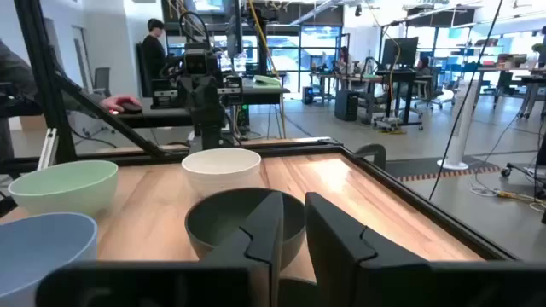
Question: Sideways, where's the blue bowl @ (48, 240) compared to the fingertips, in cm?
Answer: 29.9 to the left

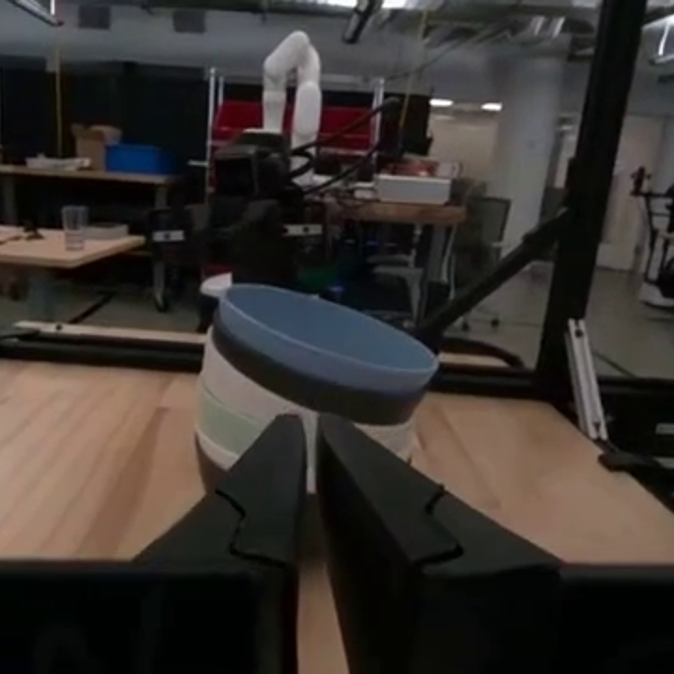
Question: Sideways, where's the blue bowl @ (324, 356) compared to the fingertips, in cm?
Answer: 2.3 to the right

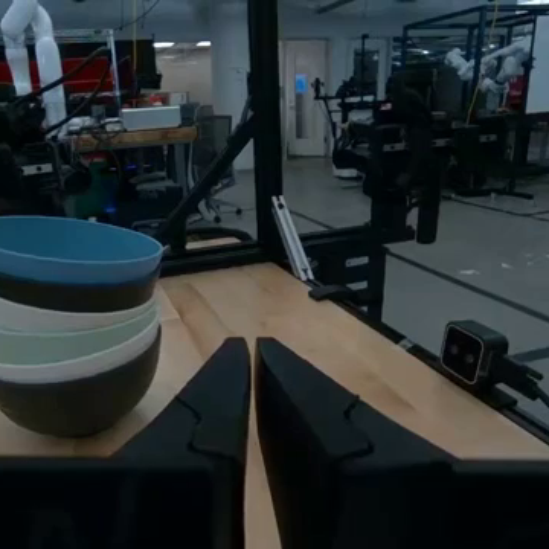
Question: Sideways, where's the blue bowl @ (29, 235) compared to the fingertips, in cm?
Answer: 16.7 to the left

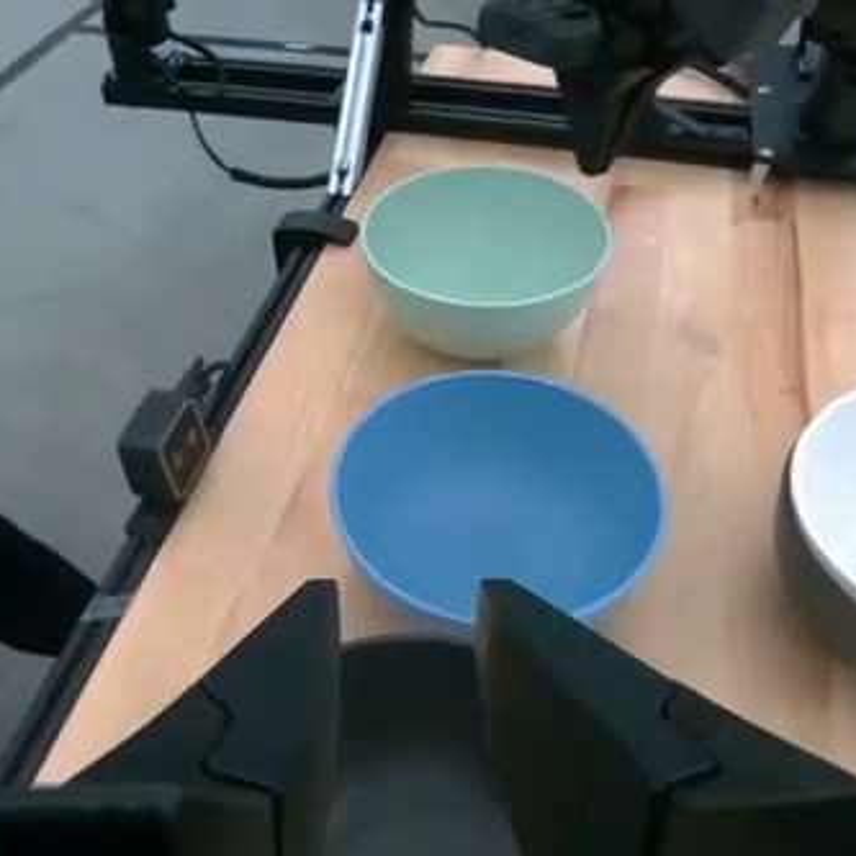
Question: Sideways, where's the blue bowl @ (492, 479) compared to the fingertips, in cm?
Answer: 7.0 to the right

